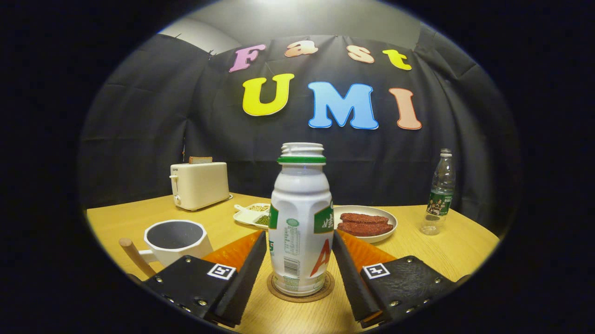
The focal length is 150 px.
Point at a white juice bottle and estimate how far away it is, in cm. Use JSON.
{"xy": [300, 222], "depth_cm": 9.9}
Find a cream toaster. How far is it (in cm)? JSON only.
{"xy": [200, 184], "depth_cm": 37.8}
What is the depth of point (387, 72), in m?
0.546
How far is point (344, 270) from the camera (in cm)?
8.7
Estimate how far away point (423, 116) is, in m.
0.547
